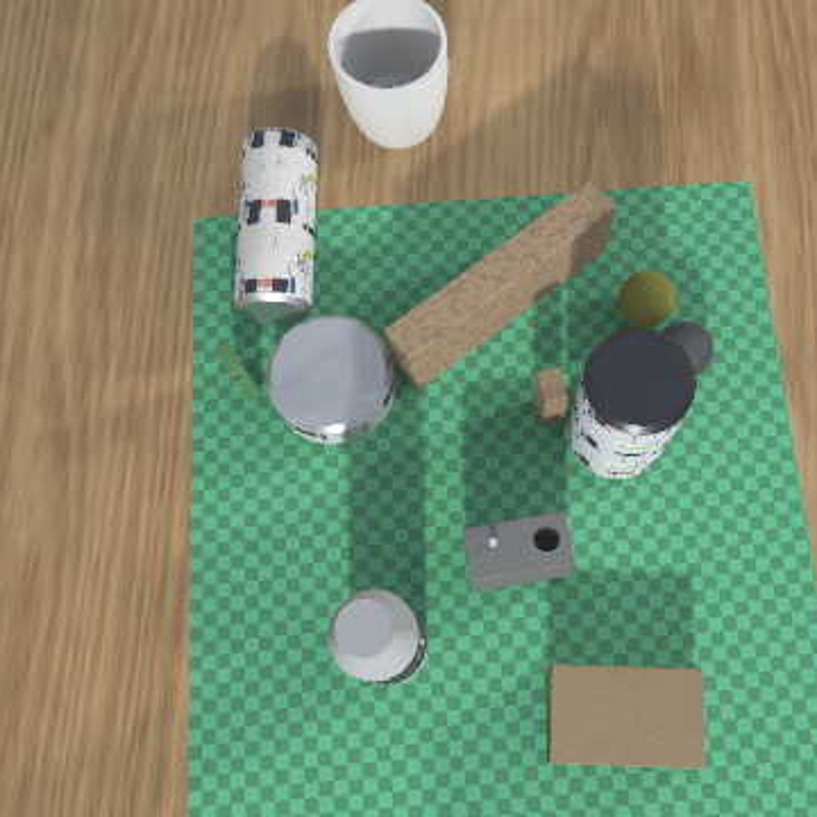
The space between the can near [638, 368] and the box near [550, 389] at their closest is 0.5cm.
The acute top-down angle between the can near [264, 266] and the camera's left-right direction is 90 deg.
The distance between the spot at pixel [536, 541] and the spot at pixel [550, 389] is 9.8cm.
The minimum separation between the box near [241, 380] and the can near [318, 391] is 0.9cm.
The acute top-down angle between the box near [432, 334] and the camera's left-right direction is 37 deg.
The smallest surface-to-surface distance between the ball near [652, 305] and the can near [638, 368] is 4.3cm.
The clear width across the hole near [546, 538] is 1.6cm.
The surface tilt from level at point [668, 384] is 0 deg.
